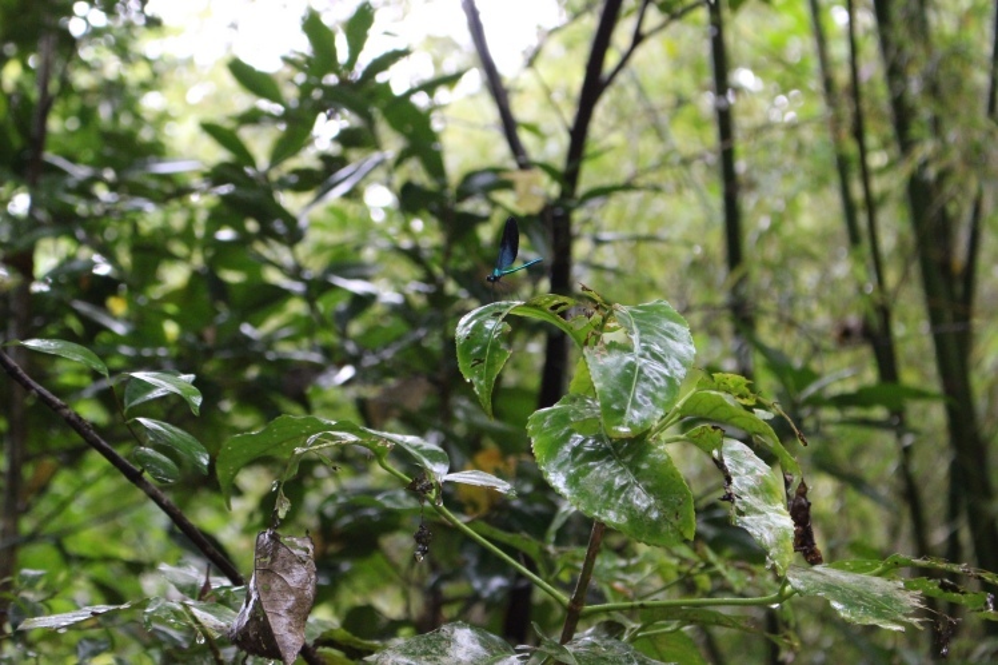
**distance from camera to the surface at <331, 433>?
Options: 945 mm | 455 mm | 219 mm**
945 mm

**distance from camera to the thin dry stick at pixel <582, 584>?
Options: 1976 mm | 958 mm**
958 mm

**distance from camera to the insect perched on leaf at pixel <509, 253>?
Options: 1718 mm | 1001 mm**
1001 mm

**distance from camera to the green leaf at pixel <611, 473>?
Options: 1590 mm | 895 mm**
895 mm

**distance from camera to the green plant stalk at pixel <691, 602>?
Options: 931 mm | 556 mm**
931 mm

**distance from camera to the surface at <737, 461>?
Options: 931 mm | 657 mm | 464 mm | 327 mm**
931 mm

